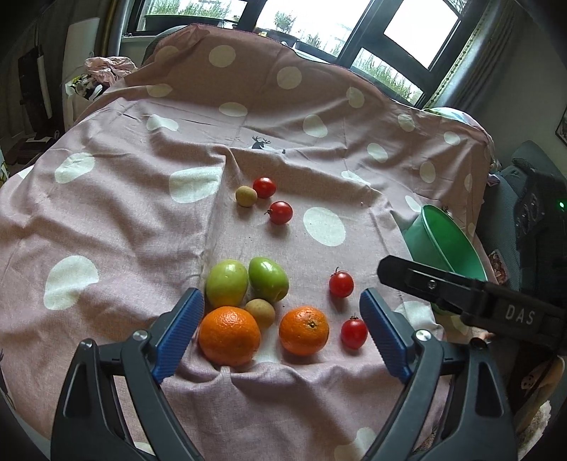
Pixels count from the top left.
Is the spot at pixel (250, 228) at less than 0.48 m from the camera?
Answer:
Yes
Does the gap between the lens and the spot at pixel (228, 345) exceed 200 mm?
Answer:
No
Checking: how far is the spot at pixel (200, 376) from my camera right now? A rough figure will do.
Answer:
11 cm
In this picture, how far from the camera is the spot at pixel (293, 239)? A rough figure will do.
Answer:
26 cm
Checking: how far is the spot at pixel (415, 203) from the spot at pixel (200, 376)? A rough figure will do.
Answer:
58 cm
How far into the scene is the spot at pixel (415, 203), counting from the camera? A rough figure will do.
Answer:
50 cm
